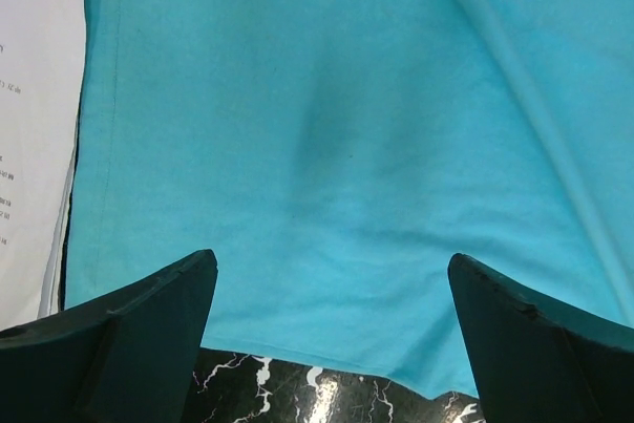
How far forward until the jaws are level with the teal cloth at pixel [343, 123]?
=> 4 inches
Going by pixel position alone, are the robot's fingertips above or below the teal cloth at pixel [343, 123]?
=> below
